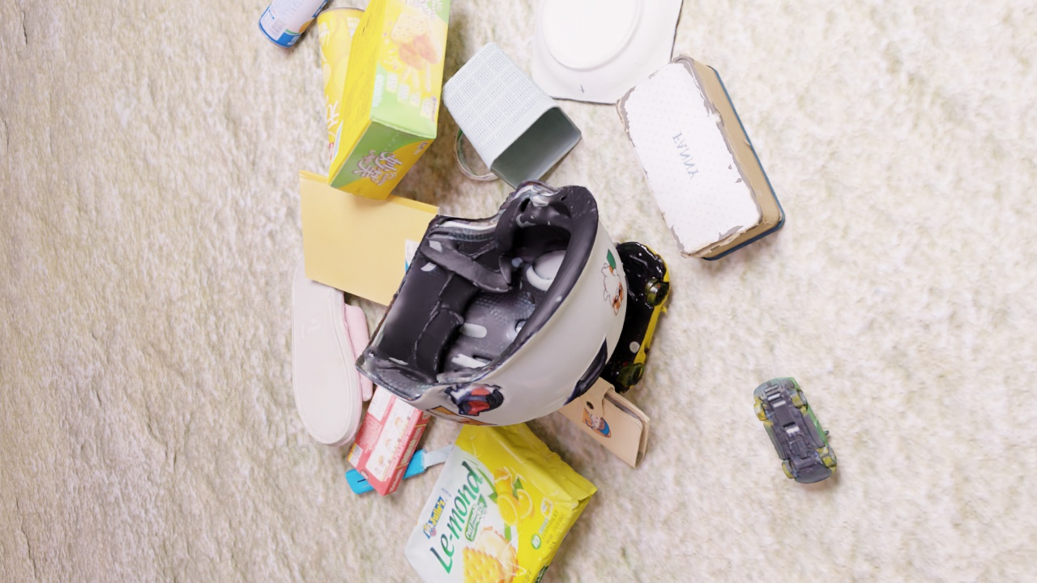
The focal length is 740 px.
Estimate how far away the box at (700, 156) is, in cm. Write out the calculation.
Edges: (657, 70), (739, 247)
True size ≈ 17.3 cm
Size in pixels = √((739 - 657)² + (247 - 70)²) = 195 px
Depth = focal length · true size / size in pixels = 740 · 17.3 / 195 = 65.7 cm
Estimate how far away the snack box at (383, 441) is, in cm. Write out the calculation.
Edges: (400, 399), (356, 493)
True size ≈ 12.7 cm
Size in pixels = √((400 - 356)² + (493 - 399)²) = 104 px
Depth = focal length · true size / size in pixels = 740 · 12.7 / 104 = 90.4 cm
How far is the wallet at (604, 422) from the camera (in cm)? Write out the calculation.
Edges: (565, 405), (640, 462)
True size ≈ 9.3 cm
Size in pixels = √((640 - 565)² + (462 - 405)²) = 94 px
Depth = focal length · true size / size in pixels = 740 · 9.3 / 94 = 73.2 cm
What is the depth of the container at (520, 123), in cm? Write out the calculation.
Edges: (456, 71), (554, 167)
True size ≈ 13.8 cm
Size in pixels = √((554 - 456)² + (167 - 71)²) = 137 px
Depth = focal length · true size / size in pixels = 740 · 13.8 / 137 = 74.5 cm
